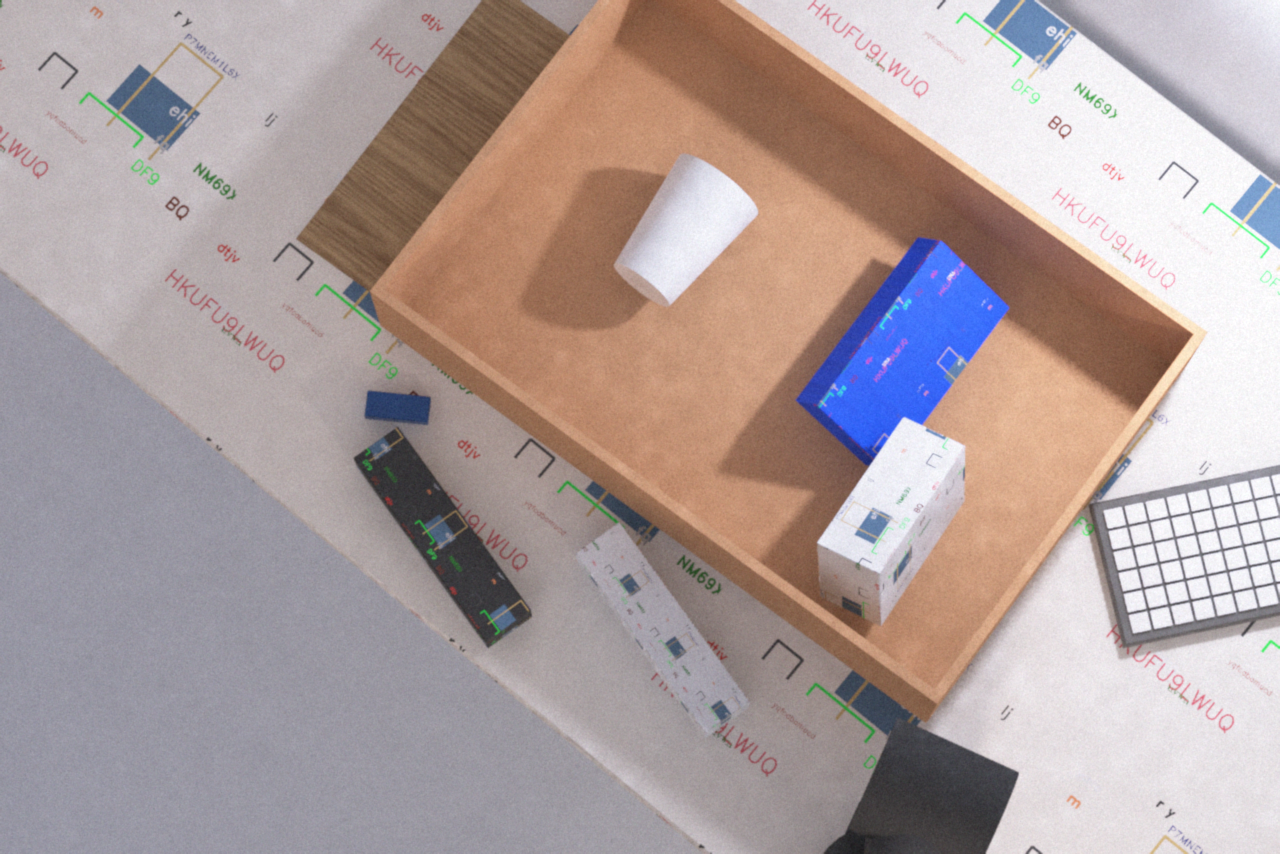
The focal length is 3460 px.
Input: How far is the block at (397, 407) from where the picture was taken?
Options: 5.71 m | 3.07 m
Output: 3.07 m
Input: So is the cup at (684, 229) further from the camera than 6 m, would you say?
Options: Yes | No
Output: No
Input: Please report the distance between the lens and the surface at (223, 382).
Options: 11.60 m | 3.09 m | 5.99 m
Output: 3.09 m
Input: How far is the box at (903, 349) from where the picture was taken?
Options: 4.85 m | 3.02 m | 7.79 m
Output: 3.02 m
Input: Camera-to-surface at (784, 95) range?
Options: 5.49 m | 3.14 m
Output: 3.14 m
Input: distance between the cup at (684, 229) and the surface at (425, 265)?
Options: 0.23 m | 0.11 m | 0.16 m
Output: 0.23 m
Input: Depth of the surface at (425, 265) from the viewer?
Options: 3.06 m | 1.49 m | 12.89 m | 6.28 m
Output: 3.06 m
